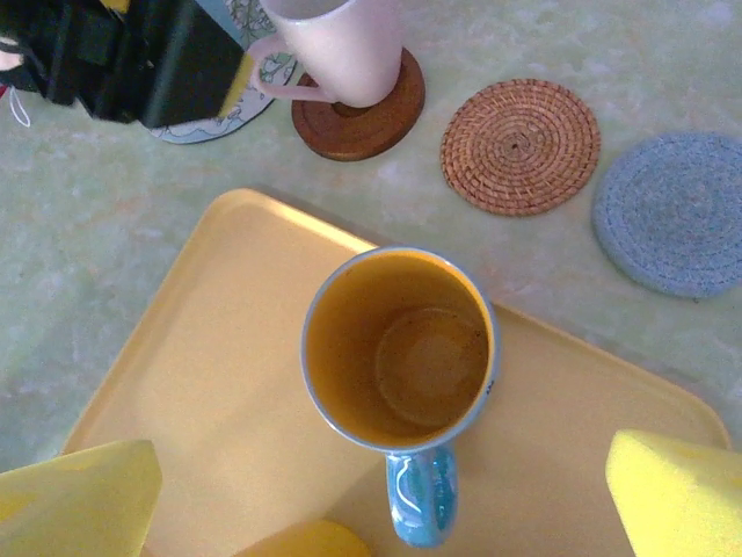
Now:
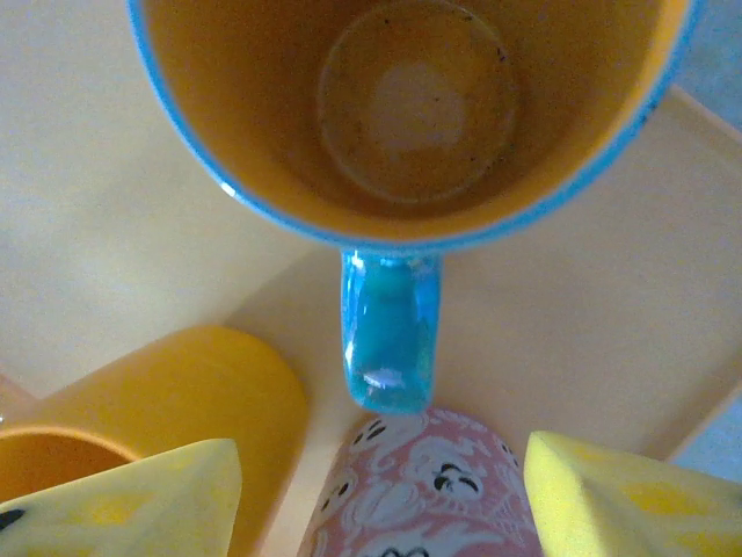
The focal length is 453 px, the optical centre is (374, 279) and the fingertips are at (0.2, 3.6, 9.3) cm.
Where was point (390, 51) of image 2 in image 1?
[414, 337]
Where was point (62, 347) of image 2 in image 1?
[211, 539]
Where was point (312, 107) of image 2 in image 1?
[373, 371]
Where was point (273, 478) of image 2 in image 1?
out of view
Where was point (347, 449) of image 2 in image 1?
out of view
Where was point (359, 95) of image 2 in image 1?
[400, 362]
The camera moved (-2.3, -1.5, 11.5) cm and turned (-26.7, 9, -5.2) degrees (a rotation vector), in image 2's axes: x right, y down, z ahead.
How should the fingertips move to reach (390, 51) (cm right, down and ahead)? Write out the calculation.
Same point in image 1: (414, 337)
Lens distortion: small
With the camera's turn undone = (414, 337) rotated by (26.7, -9, 5.2) degrees = (346, 120)
Disparity in y = 120 − 51 = 69 px
Pixels from centre = 120 − 279 = -159 px
Depth = (focal length × move down − pixels from centre × move ahead) ÷ disparity = (453 × (-1.5) − (-159) × 11.5) ÷ 69 = (-679.5 − (-1828.5)) ÷ 69 = 1149 ÷ 69 = 16.7 cm
Right of the camera = (x − centre x) × depth ÷ focal length = (390 − 374) × 16.7 ÷ 453 = 0.6 cm
Down from the camera = (y − centre y) × depth ÷ focal length = (51 − 279) × 16.7 ÷ 453 = -8.4 cm
From the fingertips = (right, down, depth) − fingertips = (0.6, -8.4, 16.7) − (0.2, 3.6, 9.3) = (0.4, -12.0, 7.4) cm
Is that point where the fingertips would close? no
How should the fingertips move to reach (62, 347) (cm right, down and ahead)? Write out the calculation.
Same point in image 1: (211, 539)
Lens distortion: small
With the camera's turn undone = (211, 539) rotated by (26.7, -9, 5.2) degrees = (140, 295)
Disparity in x = 140 − 62 = 78 px
Pixels from centre = 140 − 374 = -234 px
Depth = (focal length × move right − pixels from centre × move ahead) ÷ disparity = (453 × (-2.3) − (-234) × 11.5) ÷ 78 = (-1041.9 − (-2691)) ÷ 78 = 1649.1 ÷ 78 = 21.1 cm
Right of the camera ≈ -14.7 cm
Down from the camera ≈ 3.2 cm
From the fingertips = (right, down, depth) − fingertips = (-14.7, 3.2, 21.1) − (0.2, 3.6, 9.3) = (-14.9, -0.4, 11.8) cm
Is that point where the fingertips would close? no
